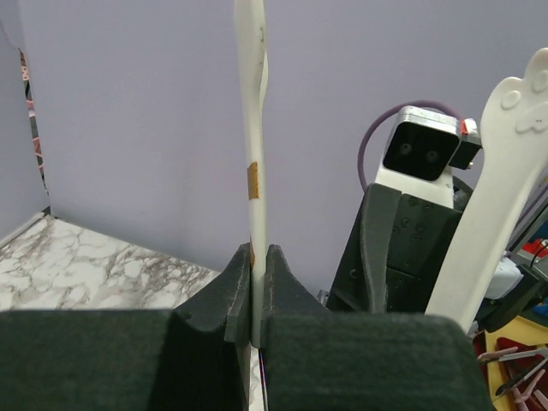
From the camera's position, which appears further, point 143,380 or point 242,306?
point 242,306

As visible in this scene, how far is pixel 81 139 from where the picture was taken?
759 millimetres

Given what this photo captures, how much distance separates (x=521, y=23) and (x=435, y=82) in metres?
0.136

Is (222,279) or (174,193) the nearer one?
(222,279)

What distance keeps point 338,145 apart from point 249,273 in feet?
1.882

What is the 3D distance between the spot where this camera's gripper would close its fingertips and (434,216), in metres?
0.129

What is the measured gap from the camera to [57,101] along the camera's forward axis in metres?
0.718

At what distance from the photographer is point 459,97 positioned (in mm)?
569

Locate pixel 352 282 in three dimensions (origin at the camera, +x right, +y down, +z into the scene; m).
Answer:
(0.046, 0.044, 0.204)

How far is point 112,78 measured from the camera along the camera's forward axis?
0.666 m

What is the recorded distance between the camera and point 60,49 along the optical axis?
654mm

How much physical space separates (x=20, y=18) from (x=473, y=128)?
2.654 feet

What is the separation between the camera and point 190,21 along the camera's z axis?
584 mm

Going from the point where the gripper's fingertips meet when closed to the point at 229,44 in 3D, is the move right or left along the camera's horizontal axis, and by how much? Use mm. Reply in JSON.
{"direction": "left", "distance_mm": 77}

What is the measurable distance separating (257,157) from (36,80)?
0.819 m

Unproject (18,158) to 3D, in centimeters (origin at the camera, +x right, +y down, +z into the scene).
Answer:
(-58.3, -11.5, 74.8)

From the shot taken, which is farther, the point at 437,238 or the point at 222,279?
the point at 437,238

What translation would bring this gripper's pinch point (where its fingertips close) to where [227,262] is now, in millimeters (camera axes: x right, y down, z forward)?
(-122, 118, 723)

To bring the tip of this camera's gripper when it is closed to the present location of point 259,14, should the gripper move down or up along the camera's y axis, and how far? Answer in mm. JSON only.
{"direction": "up", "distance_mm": 71}

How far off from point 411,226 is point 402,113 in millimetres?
75

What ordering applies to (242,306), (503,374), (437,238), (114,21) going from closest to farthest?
(242,306) → (437,238) → (114,21) → (503,374)

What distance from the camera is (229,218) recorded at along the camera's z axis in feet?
2.620

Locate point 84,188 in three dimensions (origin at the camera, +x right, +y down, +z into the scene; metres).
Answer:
(-0.482, -0.052, 0.834)

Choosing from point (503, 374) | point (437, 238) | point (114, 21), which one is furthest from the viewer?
point (503, 374)

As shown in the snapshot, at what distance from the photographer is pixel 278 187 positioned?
0.727 metres

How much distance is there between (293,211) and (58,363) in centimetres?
72.6

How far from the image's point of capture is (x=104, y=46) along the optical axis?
0.636 m
